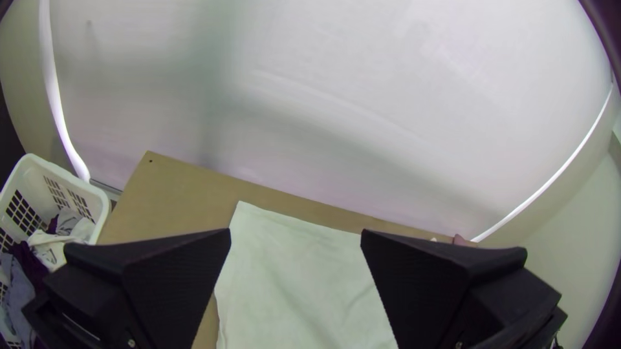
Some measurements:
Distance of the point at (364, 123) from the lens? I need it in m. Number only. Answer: 0.44
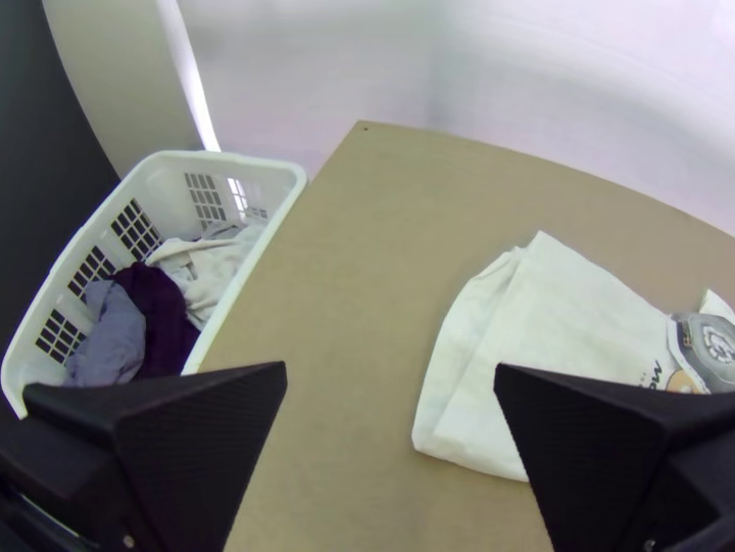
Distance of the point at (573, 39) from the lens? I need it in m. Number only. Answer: 0.37
